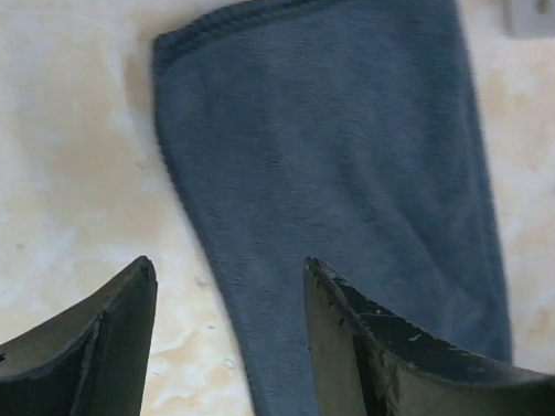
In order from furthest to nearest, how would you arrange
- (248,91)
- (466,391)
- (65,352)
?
(248,91) → (65,352) → (466,391)

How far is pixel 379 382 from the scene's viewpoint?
77 millimetres

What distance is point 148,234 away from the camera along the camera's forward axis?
21.2 cm

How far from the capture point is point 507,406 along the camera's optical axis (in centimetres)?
4.8

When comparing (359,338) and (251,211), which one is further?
(251,211)

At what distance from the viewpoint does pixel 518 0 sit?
23.9 cm

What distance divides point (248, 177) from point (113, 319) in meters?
0.134

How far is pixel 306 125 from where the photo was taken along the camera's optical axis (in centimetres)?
22.3

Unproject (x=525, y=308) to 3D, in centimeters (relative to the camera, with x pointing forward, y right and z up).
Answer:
(28.9, 14.2, -5.8)

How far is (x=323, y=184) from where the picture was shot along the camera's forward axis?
23.2 cm

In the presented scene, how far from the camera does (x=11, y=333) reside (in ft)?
0.664

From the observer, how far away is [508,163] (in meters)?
0.264

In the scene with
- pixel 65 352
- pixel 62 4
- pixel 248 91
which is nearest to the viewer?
pixel 65 352

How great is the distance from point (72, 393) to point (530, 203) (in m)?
0.267

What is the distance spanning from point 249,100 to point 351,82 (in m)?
0.049

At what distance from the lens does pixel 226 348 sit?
236 mm

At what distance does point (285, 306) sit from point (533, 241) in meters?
0.147

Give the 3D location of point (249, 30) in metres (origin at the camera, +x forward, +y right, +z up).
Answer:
(0.206, -0.012, 0.077)

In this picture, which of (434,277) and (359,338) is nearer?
(359,338)

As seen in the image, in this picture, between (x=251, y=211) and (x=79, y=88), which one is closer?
(x=79, y=88)

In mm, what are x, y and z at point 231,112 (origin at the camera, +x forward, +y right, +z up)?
(211, -21, 43)

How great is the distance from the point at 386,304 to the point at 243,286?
79 mm

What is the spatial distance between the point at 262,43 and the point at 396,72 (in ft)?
0.220
